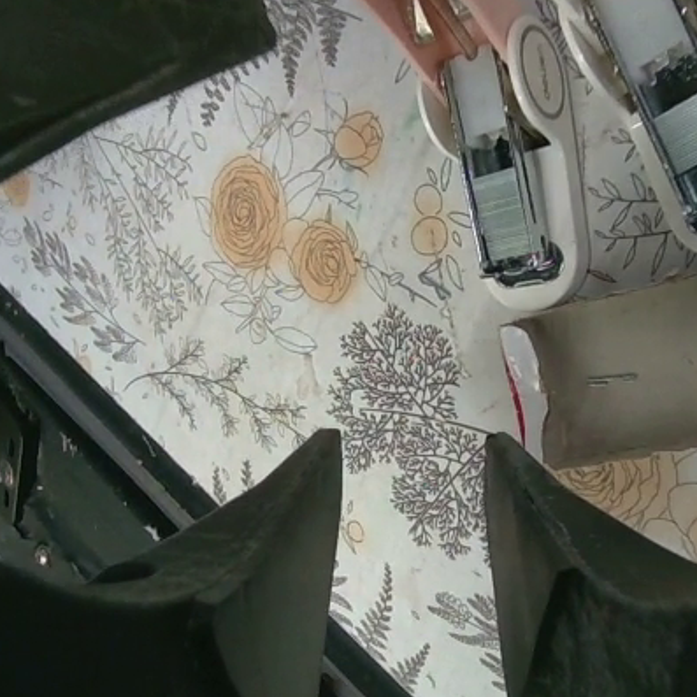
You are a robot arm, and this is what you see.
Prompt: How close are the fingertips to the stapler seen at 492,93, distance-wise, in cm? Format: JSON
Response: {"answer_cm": 8.2}

